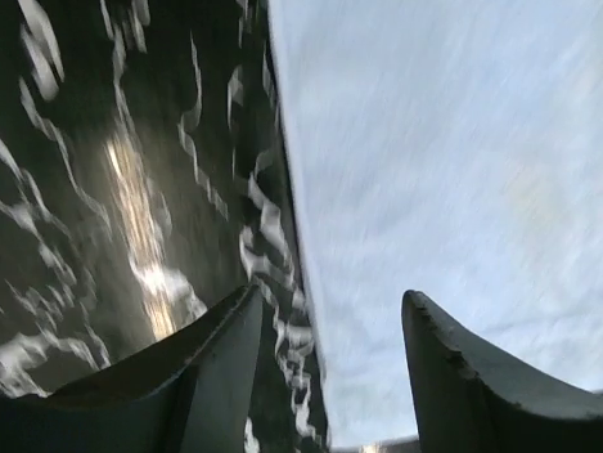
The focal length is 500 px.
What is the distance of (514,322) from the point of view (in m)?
0.295

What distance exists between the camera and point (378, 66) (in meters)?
0.248

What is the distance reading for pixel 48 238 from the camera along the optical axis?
24.8 centimetres

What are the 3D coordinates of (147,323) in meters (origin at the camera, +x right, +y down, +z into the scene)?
(-0.080, 0.051, 0.265)

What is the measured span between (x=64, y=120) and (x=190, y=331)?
0.170m

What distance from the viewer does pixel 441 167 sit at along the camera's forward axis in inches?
10.39

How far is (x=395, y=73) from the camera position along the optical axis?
25.0cm

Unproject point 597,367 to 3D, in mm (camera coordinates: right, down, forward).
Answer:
(195, 93, 313)

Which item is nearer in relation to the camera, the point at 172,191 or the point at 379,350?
the point at 172,191

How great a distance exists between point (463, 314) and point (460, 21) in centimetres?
16.0

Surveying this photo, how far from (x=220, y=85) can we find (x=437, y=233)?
0.137m

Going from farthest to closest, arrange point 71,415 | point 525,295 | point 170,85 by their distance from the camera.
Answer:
point 525,295 → point 170,85 → point 71,415

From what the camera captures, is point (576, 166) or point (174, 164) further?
point (576, 166)

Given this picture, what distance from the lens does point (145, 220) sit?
9.92 inches

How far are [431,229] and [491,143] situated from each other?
0.185 feet

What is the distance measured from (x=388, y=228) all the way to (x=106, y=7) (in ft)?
0.557

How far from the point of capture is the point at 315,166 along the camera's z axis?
256mm

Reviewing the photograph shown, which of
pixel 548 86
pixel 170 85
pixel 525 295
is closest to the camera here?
pixel 170 85

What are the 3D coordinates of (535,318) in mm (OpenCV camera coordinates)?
(144, 56, 296)

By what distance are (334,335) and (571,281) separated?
14.8 cm

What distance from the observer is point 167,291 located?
0.262 meters

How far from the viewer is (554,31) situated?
256 millimetres

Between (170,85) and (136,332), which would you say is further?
(136,332)
